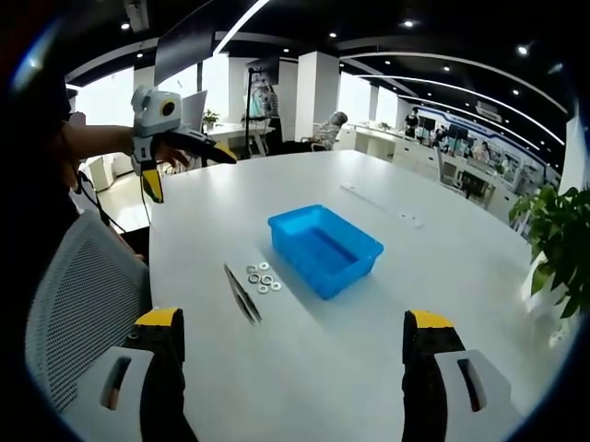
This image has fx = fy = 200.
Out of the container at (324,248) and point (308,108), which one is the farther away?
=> Point (308,108).
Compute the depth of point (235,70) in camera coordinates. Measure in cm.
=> Roughly 301.1 centimeters.
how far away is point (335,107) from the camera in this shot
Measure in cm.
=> Roughly 393.6 centimeters.
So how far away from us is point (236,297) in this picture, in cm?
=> Roughly 25.4 centimeters.
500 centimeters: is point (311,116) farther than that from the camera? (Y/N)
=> N.
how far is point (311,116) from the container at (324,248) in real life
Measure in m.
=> Roughly 4.223 meters.
